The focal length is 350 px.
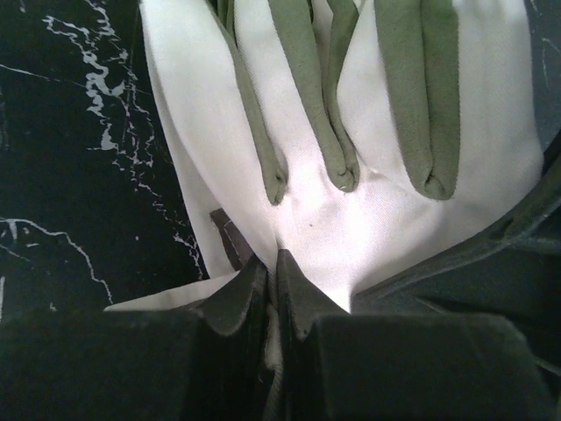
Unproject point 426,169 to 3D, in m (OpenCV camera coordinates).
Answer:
(0.055, -0.016, 0.122)

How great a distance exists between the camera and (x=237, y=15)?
13.5 cm

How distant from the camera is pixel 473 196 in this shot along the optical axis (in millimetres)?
122

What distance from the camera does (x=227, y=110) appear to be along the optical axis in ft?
0.445

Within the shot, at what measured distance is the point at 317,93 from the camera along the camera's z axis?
5.27 inches

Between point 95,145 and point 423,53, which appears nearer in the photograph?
point 423,53

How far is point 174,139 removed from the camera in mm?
149

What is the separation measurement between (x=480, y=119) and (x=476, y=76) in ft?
0.048

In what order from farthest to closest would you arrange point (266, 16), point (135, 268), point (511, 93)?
1. point (135, 268)
2. point (266, 16)
3. point (511, 93)

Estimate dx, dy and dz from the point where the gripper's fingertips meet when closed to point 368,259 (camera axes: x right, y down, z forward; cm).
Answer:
(4.3, 0.1, 0.2)

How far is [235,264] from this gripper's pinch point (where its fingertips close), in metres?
0.018

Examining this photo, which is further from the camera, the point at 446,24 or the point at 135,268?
the point at 135,268

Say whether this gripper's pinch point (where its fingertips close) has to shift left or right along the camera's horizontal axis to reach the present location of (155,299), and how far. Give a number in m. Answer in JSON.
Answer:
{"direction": "left", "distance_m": 0.050}

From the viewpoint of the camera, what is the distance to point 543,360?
4.00 inches

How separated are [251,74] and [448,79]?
0.073m

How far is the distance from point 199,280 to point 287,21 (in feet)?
0.390

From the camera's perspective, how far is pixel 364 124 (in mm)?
131

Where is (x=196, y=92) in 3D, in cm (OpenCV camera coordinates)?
(-3.0, -4.7, 13.4)

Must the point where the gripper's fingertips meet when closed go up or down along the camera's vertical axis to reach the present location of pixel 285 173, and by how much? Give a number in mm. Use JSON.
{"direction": "up", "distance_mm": 36}

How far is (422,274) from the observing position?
127 millimetres

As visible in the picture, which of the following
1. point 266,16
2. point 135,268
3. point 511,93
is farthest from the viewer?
point 135,268

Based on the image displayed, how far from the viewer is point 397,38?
123 millimetres

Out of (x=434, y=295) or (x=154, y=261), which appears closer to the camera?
(x=434, y=295)

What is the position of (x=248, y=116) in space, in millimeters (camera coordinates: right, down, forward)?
(-10, -38, 136)

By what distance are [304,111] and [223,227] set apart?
0.196 feet

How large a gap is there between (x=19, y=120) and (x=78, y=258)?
0.062 meters
